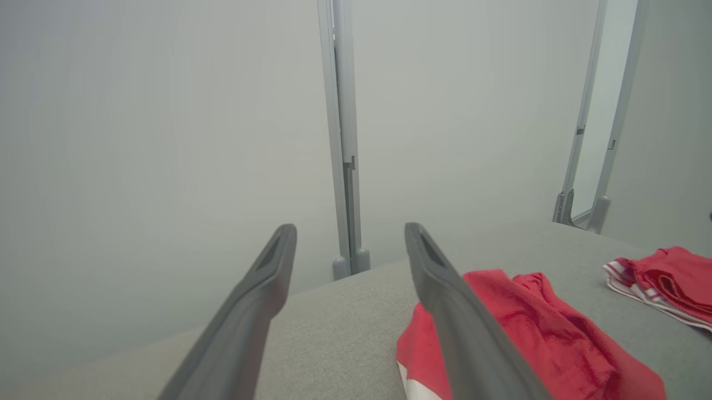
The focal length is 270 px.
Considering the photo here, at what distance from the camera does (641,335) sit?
0.275m

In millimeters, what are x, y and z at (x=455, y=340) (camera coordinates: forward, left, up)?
(65, -24, -31)

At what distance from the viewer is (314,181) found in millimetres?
633

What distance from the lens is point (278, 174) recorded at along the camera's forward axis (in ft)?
1.939

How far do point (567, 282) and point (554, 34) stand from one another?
2.903 ft

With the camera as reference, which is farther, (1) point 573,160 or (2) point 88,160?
(1) point 573,160

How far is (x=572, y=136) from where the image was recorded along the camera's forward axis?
1.055m

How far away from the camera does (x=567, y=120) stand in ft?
3.306

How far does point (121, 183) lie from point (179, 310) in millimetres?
284

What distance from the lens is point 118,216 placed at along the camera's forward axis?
0.477m

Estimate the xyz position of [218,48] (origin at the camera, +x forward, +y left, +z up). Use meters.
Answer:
(0.473, 0.246, 0.290)

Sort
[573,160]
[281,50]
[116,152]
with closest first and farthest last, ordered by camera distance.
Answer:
[116,152] < [281,50] < [573,160]

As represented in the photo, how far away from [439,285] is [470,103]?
83.2cm

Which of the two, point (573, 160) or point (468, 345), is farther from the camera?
point (573, 160)

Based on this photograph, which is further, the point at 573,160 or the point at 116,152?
the point at 573,160

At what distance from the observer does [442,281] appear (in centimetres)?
7.6

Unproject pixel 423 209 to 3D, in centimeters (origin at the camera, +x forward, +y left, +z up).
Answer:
(82.4, -19.9, 1.0)

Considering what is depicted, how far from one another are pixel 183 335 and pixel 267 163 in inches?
13.71

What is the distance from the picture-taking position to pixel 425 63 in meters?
0.676

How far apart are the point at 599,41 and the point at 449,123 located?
28.33 inches

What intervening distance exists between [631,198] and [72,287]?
1583mm

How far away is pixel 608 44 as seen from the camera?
3.015ft

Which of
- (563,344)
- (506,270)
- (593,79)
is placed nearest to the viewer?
(563,344)
